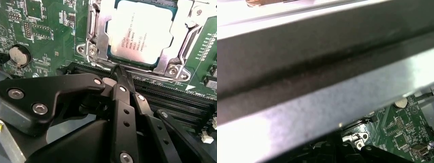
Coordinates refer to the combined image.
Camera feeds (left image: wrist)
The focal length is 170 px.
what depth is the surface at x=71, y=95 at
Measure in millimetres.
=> 97 mm
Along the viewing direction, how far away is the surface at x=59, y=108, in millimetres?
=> 96 mm
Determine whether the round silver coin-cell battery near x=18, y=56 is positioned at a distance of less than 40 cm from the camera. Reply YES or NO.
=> YES
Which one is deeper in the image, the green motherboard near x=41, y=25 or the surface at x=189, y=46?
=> The green motherboard near x=41, y=25
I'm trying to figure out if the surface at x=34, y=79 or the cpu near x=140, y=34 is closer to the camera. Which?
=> The surface at x=34, y=79
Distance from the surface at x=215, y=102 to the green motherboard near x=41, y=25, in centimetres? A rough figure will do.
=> 17 cm
